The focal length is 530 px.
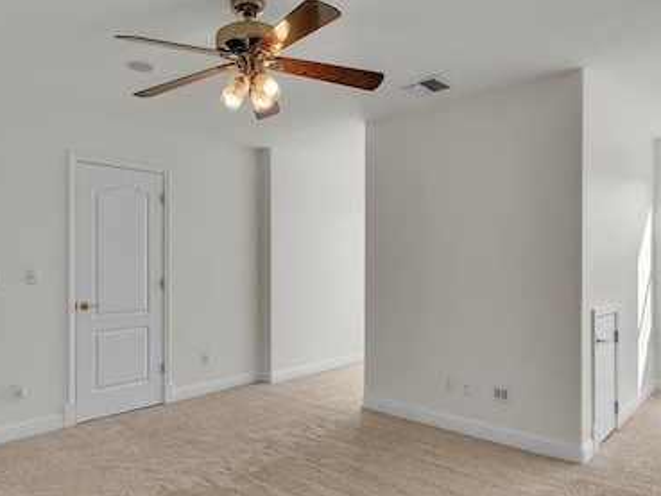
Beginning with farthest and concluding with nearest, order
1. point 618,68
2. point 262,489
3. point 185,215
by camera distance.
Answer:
point 185,215
point 618,68
point 262,489

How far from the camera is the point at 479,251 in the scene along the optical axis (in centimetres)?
403

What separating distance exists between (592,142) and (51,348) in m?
4.24

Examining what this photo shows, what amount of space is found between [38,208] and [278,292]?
2.55m

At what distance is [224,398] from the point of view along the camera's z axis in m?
4.92

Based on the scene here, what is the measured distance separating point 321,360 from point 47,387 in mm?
3118

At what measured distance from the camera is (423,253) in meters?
4.35

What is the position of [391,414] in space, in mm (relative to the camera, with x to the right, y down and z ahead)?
(507, 1428, 4496)

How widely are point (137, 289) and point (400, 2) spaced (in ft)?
10.7

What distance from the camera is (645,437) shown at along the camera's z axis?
4.02 m

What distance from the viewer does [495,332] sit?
393 cm

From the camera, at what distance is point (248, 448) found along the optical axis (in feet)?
11.9

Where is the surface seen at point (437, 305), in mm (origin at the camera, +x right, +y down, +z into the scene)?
(843, 464, 4262)

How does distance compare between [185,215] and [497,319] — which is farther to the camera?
[185,215]

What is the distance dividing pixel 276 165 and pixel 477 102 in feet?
7.62

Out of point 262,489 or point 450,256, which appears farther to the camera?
point 450,256

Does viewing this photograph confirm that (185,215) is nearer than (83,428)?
No

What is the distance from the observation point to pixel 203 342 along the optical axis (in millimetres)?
5091

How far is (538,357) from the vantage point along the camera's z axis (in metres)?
3.72

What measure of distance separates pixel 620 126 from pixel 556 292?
1627 mm

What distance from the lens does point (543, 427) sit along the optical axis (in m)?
3.67

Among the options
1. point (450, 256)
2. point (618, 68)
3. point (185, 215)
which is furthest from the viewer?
point (185, 215)

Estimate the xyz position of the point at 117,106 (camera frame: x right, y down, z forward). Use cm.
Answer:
(-167, -110, 403)
